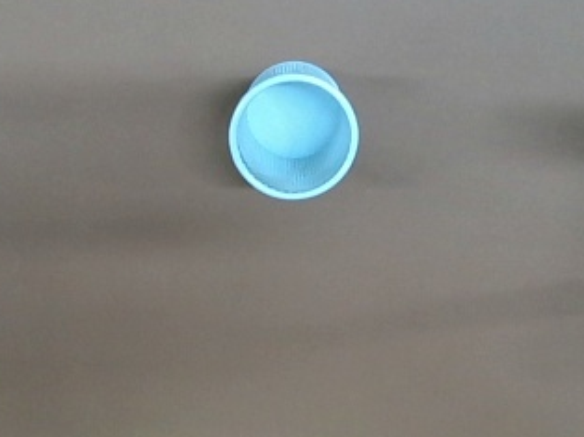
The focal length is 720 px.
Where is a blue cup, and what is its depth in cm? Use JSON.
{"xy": [296, 131], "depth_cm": 59.4}
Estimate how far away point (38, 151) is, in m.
0.614
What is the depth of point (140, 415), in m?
0.694
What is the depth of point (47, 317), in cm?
66.4
